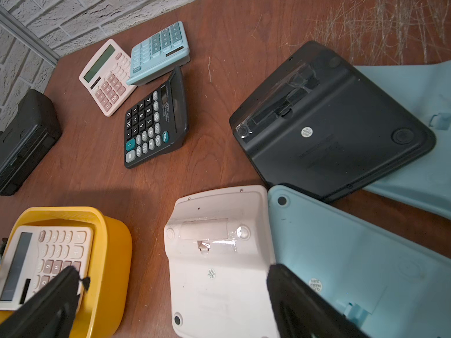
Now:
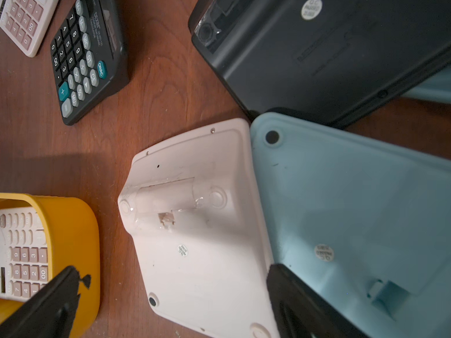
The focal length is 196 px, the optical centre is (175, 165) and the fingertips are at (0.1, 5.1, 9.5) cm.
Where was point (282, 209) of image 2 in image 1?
[287, 250]
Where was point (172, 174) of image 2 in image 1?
[210, 214]
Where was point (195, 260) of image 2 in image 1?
[220, 282]
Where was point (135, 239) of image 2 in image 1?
[171, 263]
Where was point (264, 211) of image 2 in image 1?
[275, 251]
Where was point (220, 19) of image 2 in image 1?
[252, 126]
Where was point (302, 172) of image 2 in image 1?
[301, 226]
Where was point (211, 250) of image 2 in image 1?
[235, 274]
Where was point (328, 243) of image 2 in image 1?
[318, 277]
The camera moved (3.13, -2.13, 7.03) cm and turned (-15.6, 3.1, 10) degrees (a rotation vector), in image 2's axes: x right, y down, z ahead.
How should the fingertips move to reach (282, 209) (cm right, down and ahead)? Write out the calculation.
Match in image 1: (287, 250)
Lens distortion: small, but non-square pixels can throw off triangulation
Depth by eye ~ 11.9 cm
Right of the camera ~ 6.5 cm
Down from the camera ~ 2.5 cm
From the fingertips = (right, down, depth) - fingertips = (6.5, 2.5, 11.9) - (0.1, 5.1, 9.5) = (6.4, -2.6, 2.4) cm
Between the fingers? no
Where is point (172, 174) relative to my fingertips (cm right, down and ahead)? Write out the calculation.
Match in image 1: (210, 214)
Lens distortion: small
Corrected for the turn = (210, 214) rotated by (15.6, -3.1, -10) degrees = (202, 154)
Disparity in x = 202 - 172 = 30 px
Pixels from centre = 202 - 175 = 27 px
Depth = (focal length * move right - pixels from centre * move ahead) / disparity = (196 * 3.13 - 27 * 7.03) / 30 = (613.48 - 189.81) / 30 = 423.67 / 30 = 14.1 cm
Right of the camera = (x - centre x) * depth / focal length = (172 - 175) * 14.1 / 196 = -0.2 cm
Down from the camera = (y - centre y) * depth / focal length = (174 - 165) * 14.1 / 196 = 0.6 cm
From the fingertips = (right, down, depth) - fingertips = (-0.2, 0.6, 14.1) - (0.1, 5.1, 9.5) = (-0.3, -4.5, 4.6) cm
Between the fingers? no
